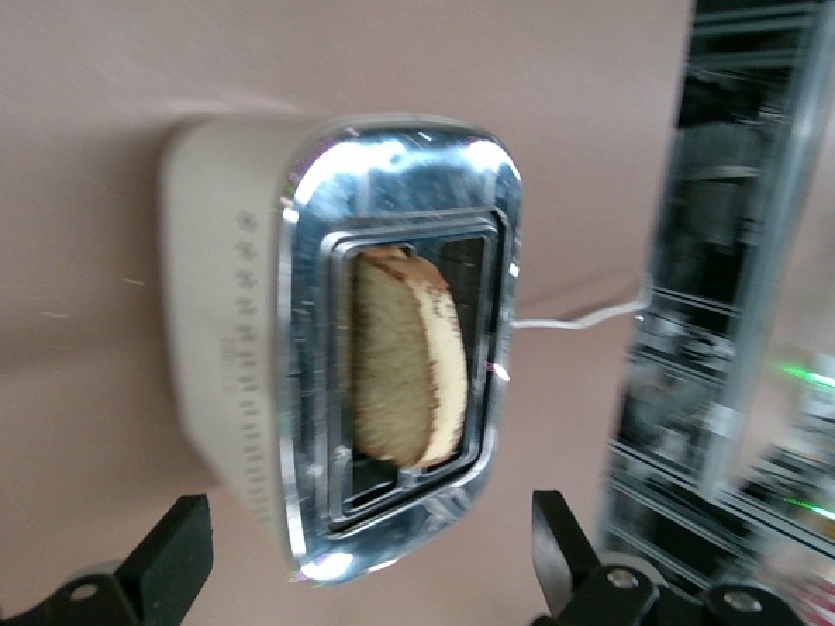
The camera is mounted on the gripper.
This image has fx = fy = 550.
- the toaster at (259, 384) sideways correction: 57 mm to the left.
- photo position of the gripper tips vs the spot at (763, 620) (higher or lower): Higher.
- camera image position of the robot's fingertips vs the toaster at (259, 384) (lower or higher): Lower.
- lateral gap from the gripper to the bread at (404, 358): 10 mm to the right.
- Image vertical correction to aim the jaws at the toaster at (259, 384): Up.
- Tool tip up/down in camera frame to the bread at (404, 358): Up.
